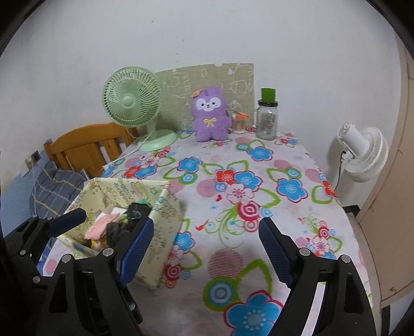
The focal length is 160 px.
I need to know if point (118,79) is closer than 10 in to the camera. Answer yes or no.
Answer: No.
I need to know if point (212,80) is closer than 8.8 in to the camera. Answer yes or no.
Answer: No.
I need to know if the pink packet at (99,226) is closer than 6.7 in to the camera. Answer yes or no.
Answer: No.
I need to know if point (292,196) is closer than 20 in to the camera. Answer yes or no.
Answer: Yes.
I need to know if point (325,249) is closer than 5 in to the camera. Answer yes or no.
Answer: No.
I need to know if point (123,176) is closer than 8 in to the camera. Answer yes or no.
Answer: No.
